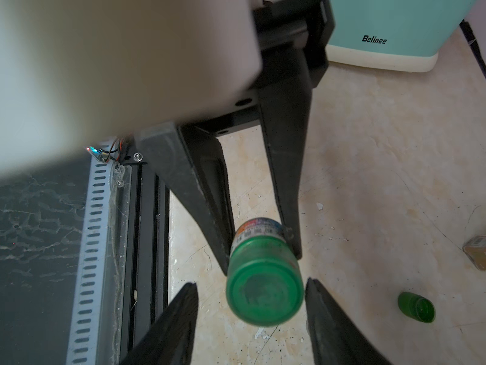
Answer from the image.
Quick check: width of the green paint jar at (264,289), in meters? 0.031 m.
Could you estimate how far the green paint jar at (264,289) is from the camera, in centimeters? 8.8 cm.
